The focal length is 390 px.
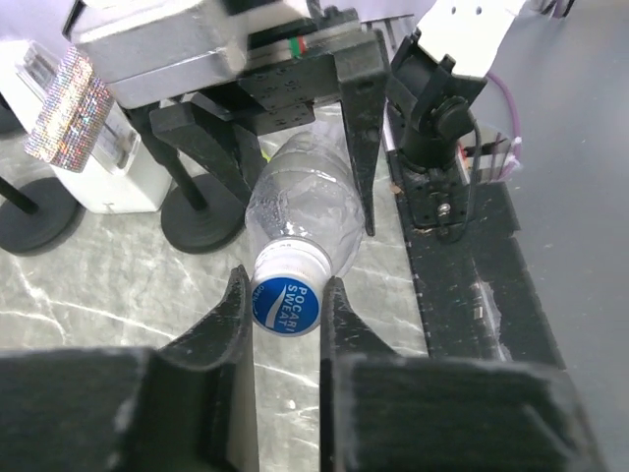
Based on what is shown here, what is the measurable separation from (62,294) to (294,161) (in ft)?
1.28

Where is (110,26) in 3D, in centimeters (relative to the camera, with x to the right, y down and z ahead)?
(-5.2, -5.4, 9.7)

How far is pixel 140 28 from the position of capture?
97 mm

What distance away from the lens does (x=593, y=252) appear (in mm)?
394

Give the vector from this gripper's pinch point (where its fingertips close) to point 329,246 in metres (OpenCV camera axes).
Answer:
(0.013, -0.014, 0.015)

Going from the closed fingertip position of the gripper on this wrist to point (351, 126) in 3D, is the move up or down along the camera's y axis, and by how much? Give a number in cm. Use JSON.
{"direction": "up", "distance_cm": 7.0}

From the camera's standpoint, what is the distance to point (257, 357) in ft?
0.28

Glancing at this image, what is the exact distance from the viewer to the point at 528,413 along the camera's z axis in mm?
31

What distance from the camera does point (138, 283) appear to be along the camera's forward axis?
1.437 feet

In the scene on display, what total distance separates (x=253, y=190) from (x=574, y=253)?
0.36m

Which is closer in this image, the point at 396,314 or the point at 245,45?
the point at 245,45

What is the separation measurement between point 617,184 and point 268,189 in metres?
0.44

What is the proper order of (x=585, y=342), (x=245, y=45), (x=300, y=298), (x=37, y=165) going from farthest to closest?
(x=37, y=165) → (x=585, y=342) → (x=300, y=298) → (x=245, y=45)

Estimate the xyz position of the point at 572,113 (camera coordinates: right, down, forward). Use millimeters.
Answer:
(330, -159, 484)

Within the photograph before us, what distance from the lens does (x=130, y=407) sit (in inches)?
1.33

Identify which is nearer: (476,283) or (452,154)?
(476,283)

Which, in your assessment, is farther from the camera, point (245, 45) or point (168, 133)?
point (168, 133)

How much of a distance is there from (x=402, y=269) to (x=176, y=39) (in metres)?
0.35

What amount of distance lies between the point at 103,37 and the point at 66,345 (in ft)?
1.36

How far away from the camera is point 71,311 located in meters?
0.43

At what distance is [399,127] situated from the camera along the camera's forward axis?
0.49 meters

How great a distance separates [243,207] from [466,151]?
0.28 m

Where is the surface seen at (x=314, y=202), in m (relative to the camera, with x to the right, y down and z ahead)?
(0.000, -0.016, 0.173)

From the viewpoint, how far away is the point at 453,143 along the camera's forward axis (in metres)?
0.42

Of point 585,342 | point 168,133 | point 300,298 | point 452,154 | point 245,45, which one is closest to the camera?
point 245,45

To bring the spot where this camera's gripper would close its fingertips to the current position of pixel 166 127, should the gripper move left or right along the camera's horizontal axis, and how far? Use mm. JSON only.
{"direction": "left", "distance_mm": 55}

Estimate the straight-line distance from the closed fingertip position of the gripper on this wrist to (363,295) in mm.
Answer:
263
